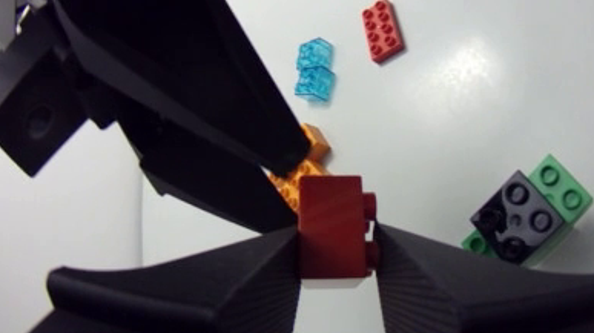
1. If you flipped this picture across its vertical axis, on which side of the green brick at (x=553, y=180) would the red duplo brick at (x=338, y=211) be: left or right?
right
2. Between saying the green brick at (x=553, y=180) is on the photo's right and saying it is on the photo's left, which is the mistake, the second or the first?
the second
